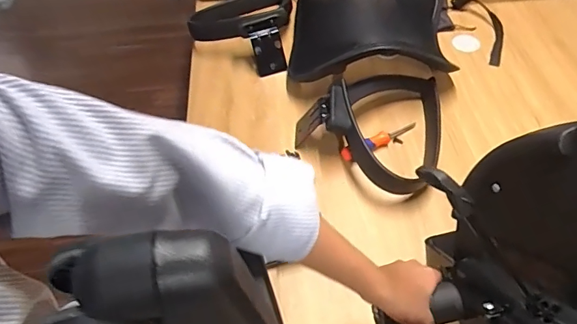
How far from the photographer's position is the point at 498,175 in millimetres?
496

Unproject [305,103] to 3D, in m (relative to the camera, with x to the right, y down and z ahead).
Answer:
(0.039, -0.138, 0.999)

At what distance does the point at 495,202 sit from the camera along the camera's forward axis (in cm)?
50.2

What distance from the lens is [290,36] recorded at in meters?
1.076

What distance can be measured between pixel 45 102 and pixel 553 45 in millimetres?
1225

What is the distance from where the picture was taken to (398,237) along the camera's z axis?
2.687 feet

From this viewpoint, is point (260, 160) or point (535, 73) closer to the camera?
point (260, 160)

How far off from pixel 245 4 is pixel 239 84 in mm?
268

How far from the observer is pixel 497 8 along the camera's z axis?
1147 mm

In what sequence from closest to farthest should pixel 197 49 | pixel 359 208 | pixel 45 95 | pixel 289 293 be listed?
pixel 45 95, pixel 289 293, pixel 359 208, pixel 197 49

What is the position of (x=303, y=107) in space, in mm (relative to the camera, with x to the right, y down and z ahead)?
(35, -131, 1001)

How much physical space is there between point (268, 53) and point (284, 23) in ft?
0.274

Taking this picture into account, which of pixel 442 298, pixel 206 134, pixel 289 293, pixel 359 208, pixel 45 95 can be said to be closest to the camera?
pixel 45 95

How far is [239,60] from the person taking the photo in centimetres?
109.3

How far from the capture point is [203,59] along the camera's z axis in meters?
1.150

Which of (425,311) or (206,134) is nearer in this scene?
(206,134)

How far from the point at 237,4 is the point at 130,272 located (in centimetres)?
114.2

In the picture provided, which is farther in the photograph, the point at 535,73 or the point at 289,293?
the point at 535,73

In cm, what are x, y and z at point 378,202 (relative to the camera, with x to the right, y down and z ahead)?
(17.6, 7.9, 82.9)

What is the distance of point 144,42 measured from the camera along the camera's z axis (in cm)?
269.8

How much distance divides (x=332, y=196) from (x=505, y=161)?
0.425 m

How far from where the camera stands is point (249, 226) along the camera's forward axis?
1.192ft

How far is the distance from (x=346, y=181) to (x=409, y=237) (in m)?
0.165
